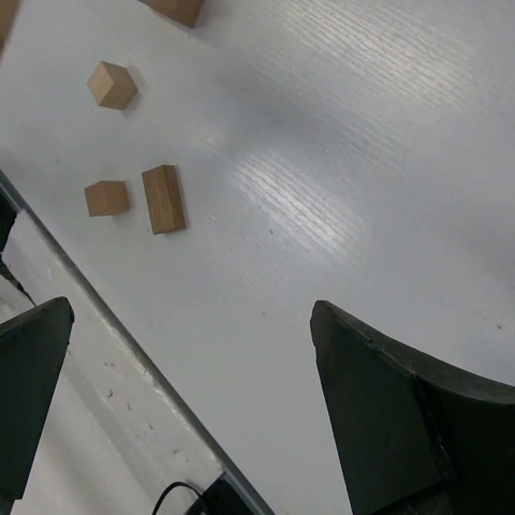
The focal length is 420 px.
> Tell me how wide the plain cube located at (x=112, y=85) is.
0.041 metres.
> How far off is the plain cube located at (x=112, y=85) from whoever took this picture?
0.382 metres.
